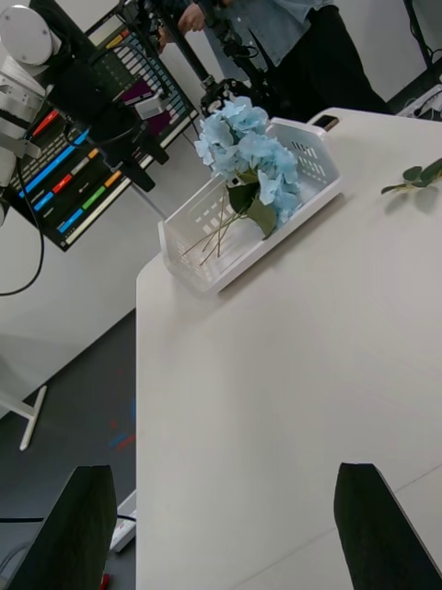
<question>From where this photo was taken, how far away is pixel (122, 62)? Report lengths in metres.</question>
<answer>1.9</answer>
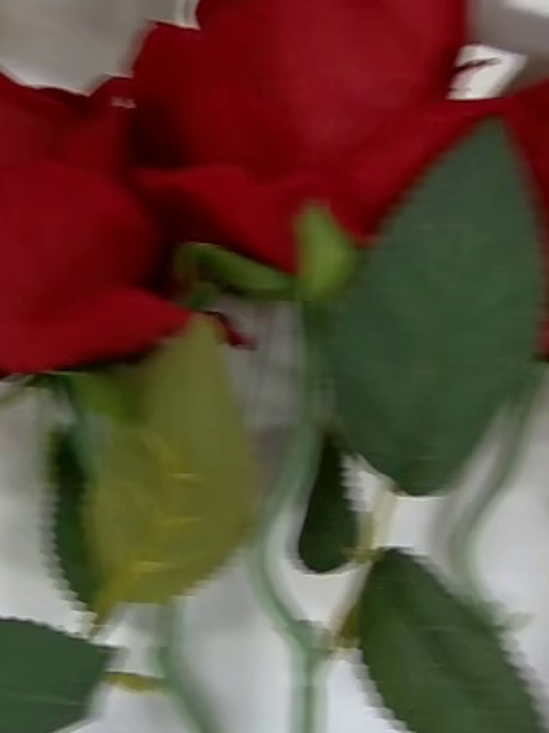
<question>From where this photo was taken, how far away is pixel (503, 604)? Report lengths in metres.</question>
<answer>0.2</answer>
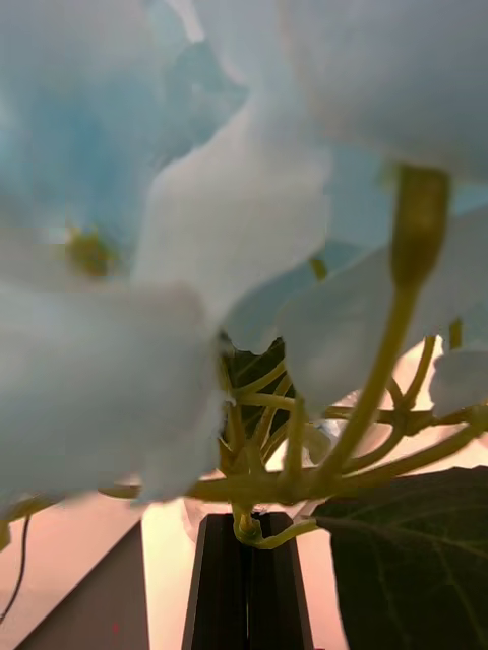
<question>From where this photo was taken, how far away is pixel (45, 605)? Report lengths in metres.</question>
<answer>2.4</answer>
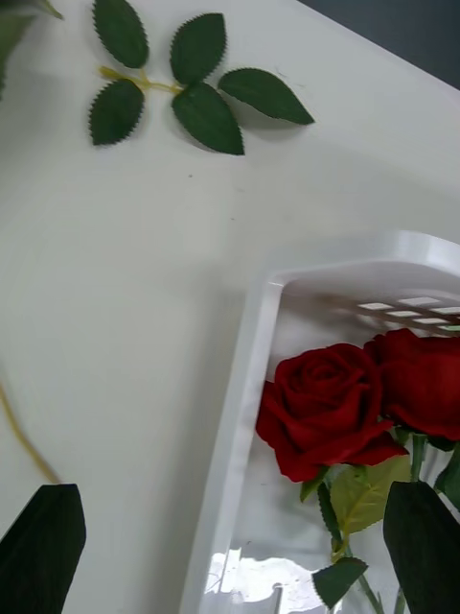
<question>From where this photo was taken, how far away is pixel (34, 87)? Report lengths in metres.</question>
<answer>0.2</answer>
